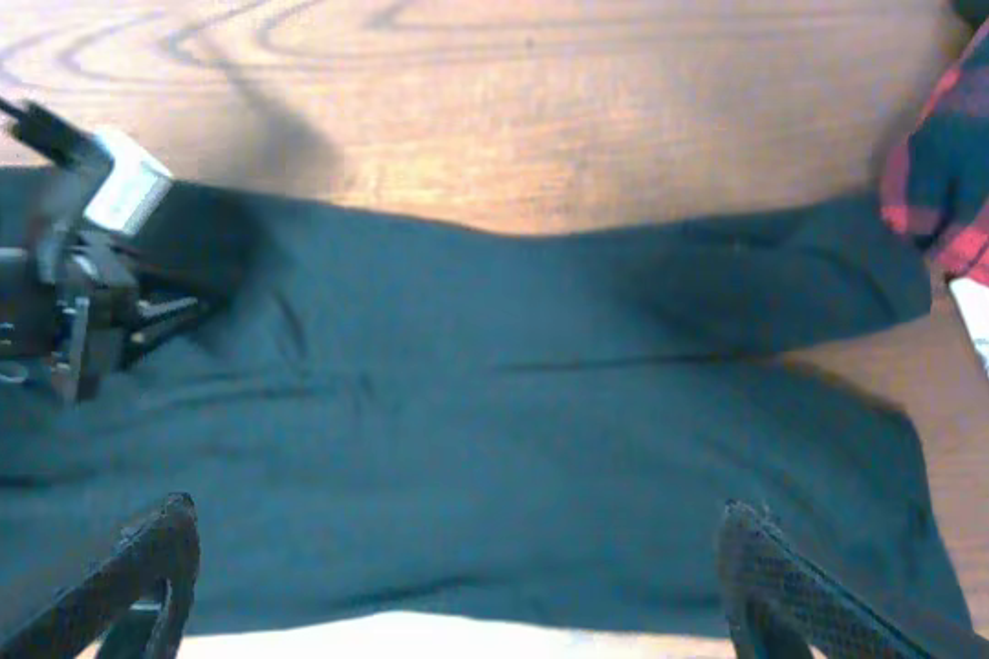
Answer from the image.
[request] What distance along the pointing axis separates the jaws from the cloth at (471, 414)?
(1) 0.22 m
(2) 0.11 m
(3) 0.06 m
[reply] 1
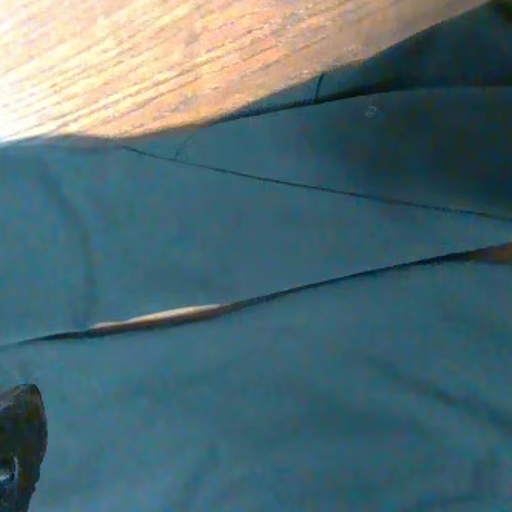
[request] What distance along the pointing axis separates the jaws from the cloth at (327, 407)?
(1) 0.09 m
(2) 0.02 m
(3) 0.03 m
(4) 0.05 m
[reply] 1
